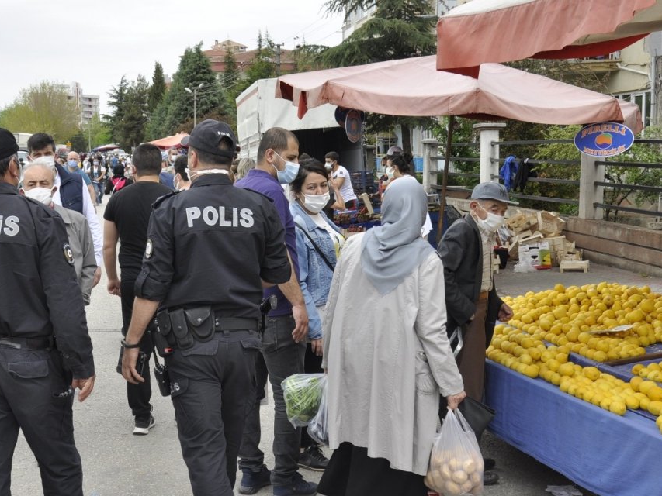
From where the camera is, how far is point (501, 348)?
5.27 meters

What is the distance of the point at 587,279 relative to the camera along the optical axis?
436 inches

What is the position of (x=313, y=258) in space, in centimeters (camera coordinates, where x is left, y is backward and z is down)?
(11, -490, 6)

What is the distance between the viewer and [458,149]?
18843mm

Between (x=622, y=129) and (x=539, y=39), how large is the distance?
4380 mm

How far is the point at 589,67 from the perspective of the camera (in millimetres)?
23700

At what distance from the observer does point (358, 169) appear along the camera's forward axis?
70.4 ft

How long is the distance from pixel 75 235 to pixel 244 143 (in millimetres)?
13780

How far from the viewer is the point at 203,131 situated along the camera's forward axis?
3.88 m

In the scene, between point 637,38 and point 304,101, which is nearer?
point 637,38

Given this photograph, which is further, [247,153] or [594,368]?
[247,153]

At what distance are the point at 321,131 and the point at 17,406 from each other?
1925 centimetres

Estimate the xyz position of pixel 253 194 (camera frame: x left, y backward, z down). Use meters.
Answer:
(0.39, -3.91, -0.27)

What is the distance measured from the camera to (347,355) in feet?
13.2

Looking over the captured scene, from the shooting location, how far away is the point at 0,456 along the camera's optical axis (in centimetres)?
330

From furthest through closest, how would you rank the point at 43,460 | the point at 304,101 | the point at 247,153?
the point at 247,153 > the point at 304,101 > the point at 43,460

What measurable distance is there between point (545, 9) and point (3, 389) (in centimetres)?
299

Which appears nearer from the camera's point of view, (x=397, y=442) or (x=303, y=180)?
(x=397, y=442)

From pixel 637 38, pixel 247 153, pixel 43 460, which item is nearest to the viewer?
pixel 43 460

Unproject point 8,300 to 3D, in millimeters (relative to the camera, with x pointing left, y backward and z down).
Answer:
(1346, -3212, 219)

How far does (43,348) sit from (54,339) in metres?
0.07

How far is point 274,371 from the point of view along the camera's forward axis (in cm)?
469

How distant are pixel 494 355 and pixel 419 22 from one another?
19.9 meters
